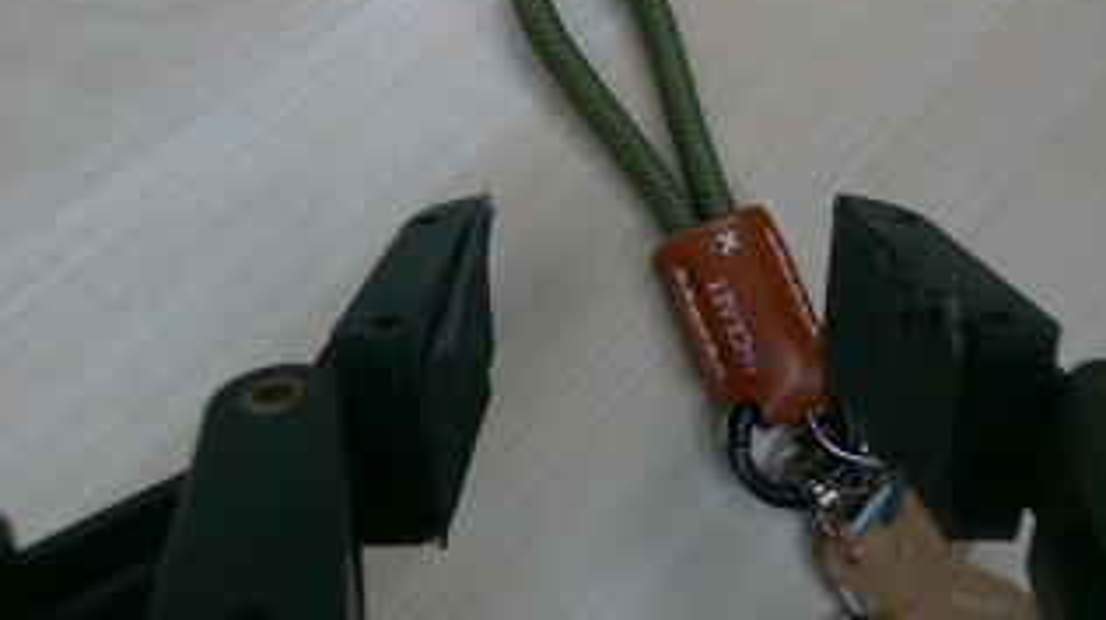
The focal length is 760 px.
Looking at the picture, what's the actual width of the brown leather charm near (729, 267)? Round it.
roughly 2 centimeters
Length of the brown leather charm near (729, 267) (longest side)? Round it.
roughly 4 centimeters
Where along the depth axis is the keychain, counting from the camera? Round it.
roughly 15 centimeters
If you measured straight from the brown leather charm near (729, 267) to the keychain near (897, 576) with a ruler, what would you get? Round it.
roughly 7 centimeters
